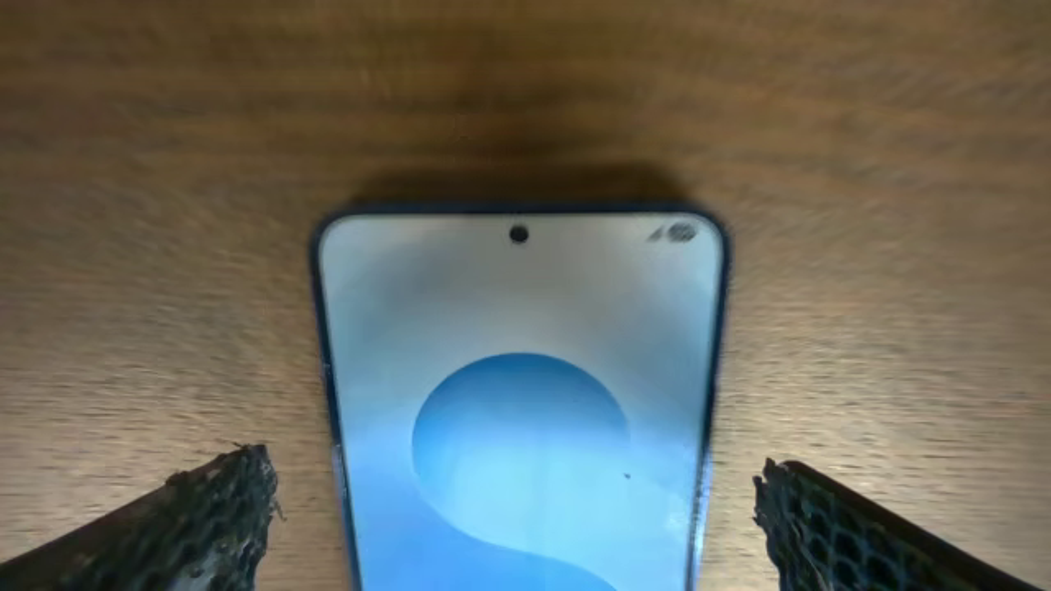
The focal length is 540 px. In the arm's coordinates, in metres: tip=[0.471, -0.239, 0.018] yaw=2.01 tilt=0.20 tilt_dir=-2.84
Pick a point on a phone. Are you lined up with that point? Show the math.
Phone: at (519, 325)
Spot straight below the gripper: (520, 448)
Gap right in the picture: about -0.001 m
Gap up in the picture: about 0.027 m
Picture right, in the arm's axes = (cos(yaw), sin(yaw)) = (cos(2.01), sin(2.01)) = (-0.425, 0.905)
Picture up, in the arm's axes = (-sin(yaw), cos(yaw)) = (-0.905, -0.425)
Move = gap right * picture right + gap up * picture up = -0.001 * (-0.425, 0.905) + 0.027 * (-0.905, -0.425) = (-0.024, -0.012) m
New position = tip + move = (0.471, -0.239) + (-0.024, -0.012) = (0.447, -0.251) m
Distance to move = sqrt((-0.024)^2 + (-0.012)^2) = 0.027 m
Lined up (within 0.02 m)? 0.027 >= 0.02, so no
